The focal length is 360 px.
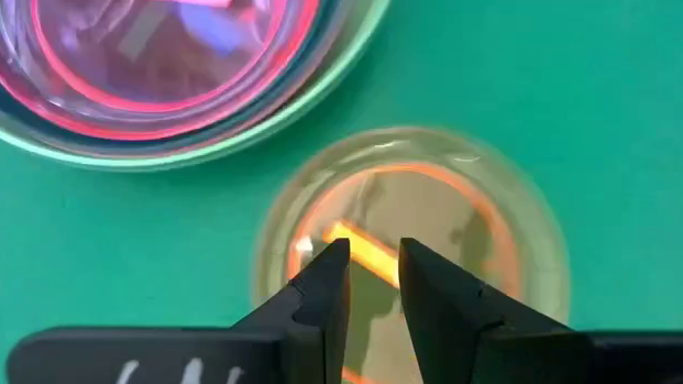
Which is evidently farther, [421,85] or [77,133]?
[421,85]

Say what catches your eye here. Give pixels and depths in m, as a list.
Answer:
- amber plate [484, 217]: 0.189 m

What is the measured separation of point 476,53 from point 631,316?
6.56 inches

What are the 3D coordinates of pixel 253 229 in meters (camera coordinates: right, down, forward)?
(-0.046, 0.020, 0.186)

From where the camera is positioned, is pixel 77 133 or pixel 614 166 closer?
pixel 77 133

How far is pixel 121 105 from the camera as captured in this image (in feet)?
0.528

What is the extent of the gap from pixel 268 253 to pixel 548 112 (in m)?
0.173

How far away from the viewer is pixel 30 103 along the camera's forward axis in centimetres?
15.6

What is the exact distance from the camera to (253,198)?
188 mm

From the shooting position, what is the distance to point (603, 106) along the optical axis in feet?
0.659

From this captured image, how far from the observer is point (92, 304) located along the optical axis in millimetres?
180

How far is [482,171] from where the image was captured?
19.3 cm

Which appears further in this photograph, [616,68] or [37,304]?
[616,68]

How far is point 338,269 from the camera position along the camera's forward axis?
0.082m

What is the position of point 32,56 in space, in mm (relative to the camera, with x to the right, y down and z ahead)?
(-141, -62, 162)

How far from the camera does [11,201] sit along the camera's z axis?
184 millimetres

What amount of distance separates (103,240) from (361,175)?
0.139m

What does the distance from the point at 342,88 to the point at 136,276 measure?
14.7 cm
